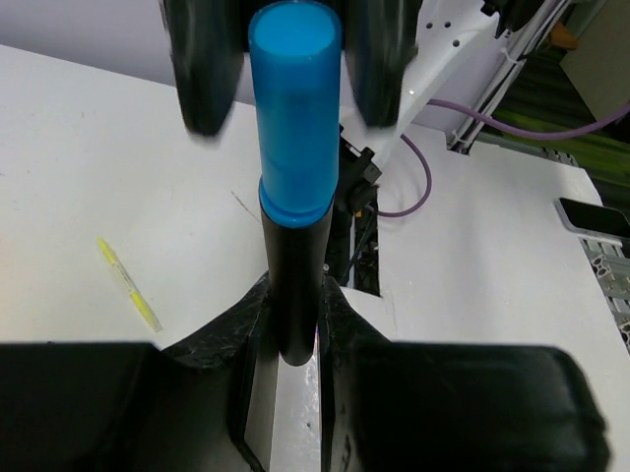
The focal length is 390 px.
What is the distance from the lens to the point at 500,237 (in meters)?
0.63

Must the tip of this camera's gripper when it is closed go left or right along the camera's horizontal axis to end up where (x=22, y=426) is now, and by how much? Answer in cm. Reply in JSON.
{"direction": "left", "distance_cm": 1.7}

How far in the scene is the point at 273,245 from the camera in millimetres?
91

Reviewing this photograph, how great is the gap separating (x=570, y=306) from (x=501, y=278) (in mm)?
114

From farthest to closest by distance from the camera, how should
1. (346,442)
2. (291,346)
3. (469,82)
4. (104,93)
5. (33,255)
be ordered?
(469,82), (104,93), (33,255), (291,346), (346,442)

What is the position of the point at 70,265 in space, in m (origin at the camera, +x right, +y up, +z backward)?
(-0.281, -0.029, -0.439)

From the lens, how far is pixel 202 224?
515mm

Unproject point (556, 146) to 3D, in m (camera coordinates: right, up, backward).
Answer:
(1.613, 0.625, -2.556)

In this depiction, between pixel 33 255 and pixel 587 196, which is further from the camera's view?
pixel 587 196

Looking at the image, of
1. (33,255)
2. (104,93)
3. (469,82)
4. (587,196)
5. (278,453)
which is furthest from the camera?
(587,196)

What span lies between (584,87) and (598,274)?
3.27 metres

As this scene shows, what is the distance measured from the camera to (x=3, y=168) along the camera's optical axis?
495 mm

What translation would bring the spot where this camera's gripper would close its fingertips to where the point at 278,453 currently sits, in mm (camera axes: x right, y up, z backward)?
(-30, -191, -222)

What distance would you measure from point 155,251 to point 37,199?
16.4 cm

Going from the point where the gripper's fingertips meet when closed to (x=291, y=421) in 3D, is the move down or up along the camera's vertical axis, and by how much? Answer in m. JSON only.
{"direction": "down", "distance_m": 0.169}

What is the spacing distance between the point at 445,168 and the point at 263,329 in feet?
2.23

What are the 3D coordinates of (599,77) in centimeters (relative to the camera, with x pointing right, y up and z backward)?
(220.8, 125.9, -296.4)

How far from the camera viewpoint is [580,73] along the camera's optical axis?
3.14m

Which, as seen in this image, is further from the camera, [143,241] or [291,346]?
[143,241]

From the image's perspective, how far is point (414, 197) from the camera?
2.101 ft

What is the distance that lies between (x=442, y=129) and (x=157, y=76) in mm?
544

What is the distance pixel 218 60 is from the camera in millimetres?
60

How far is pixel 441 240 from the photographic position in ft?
1.97

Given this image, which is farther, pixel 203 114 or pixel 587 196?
pixel 587 196

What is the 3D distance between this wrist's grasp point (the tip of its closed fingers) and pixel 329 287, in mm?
26

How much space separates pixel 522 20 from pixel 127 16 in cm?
57.9

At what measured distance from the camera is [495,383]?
0.106 ft
